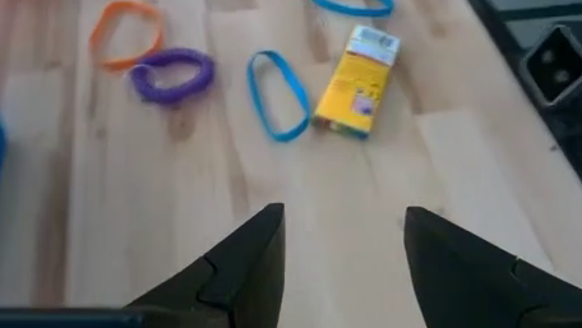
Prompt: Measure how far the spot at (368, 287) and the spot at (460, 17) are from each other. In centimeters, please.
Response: about 24.6 cm

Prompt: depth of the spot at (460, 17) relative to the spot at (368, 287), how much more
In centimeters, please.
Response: about 11.7 cm

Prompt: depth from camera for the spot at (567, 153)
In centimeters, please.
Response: about 27.5 cm

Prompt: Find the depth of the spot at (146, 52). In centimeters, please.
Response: about 28.8 cm

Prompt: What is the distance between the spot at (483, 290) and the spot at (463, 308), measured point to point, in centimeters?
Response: about 0.9 cm

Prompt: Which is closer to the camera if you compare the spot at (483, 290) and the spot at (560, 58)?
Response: the spot at (483, 290)

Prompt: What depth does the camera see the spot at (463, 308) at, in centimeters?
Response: about 7.5 cm

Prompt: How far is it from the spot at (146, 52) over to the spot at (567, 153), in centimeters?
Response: about 29.9 cm

